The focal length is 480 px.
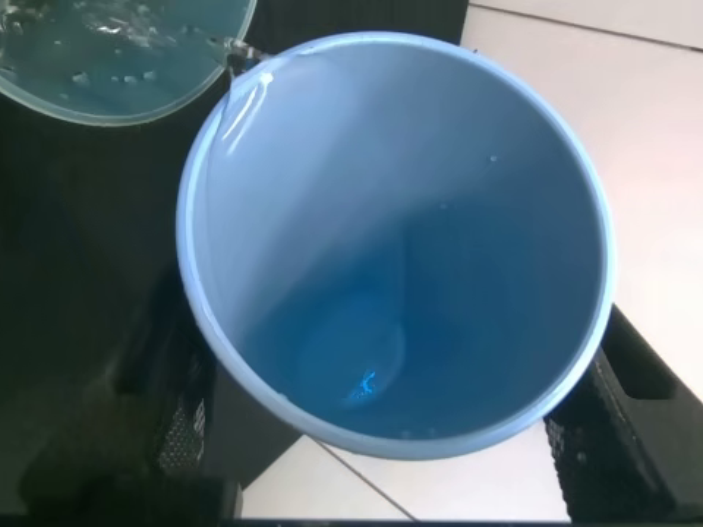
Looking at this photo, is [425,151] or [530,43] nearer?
[425,151]

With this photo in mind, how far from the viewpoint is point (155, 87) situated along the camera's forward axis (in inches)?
4.43

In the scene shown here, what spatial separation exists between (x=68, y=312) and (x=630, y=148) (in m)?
0.428

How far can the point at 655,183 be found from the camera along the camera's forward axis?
0.405 metres

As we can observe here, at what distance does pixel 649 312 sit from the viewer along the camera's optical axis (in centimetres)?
45.5

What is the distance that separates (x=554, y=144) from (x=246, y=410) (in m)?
0.367

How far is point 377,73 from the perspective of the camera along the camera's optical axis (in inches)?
3.75

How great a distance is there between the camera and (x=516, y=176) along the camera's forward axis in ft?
0.326

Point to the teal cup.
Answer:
[91, 53]

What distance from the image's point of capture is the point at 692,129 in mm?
377

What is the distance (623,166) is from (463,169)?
1.224 ft

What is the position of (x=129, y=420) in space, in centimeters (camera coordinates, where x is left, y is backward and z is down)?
(3.3, -7.0, 2.4)

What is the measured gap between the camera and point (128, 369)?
0.252 feet

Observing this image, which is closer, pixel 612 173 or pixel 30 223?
pixel 30 223

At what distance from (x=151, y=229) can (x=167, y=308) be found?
0.169m

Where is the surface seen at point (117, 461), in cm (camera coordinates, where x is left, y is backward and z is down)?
(3.2, -6.4, 2.8)

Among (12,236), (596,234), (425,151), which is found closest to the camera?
(596,234)

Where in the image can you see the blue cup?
(400, 233)

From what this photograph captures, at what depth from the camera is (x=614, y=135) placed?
15.98 inches
